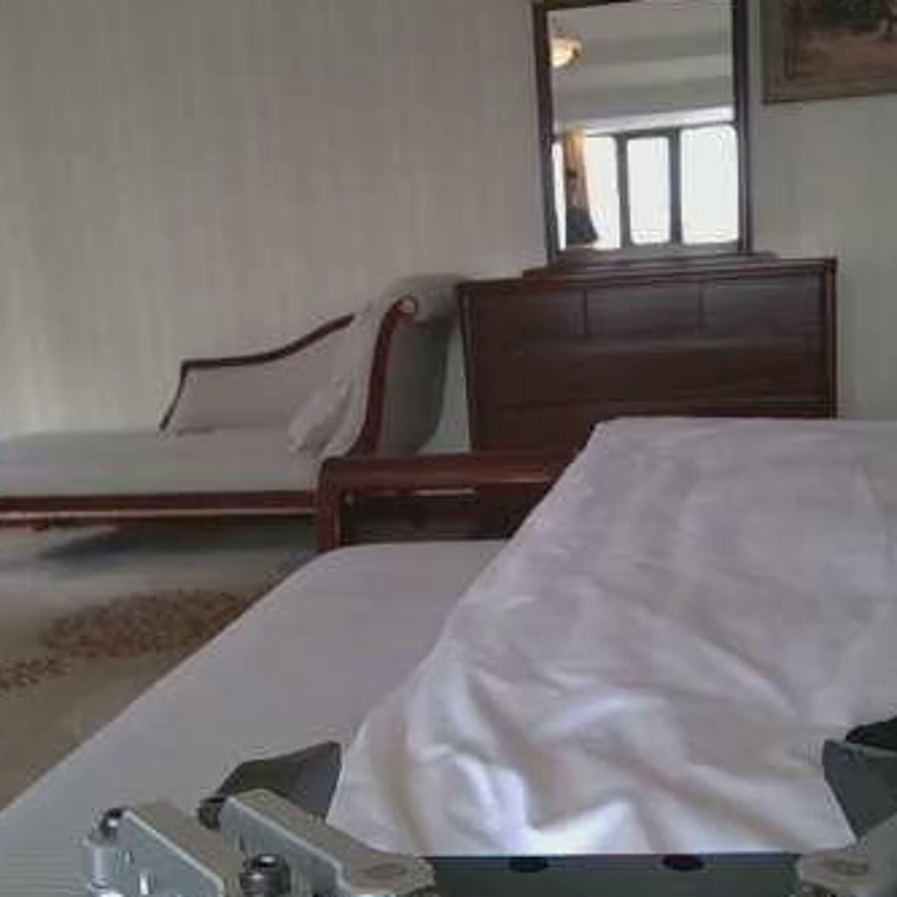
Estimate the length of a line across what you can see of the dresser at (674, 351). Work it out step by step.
Real span: about 112.4 cm
Opposite edges: (466, 358), (832, 346)
Apparent span = sqrt((832 - 466)^2 + (358 - 346)^2) = 366 px
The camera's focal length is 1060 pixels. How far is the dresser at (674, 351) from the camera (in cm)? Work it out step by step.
Depth = focal length * real span / apparent span = 1060 * 112.4 / 366 = 325.5 cm
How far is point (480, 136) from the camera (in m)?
3.65
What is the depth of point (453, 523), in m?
3.79
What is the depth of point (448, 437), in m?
3.92
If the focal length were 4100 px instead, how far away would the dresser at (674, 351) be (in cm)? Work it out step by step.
Depth = focal length * real span / apparent span = 4100 * 112.4 / 366 = 1259.1 cm
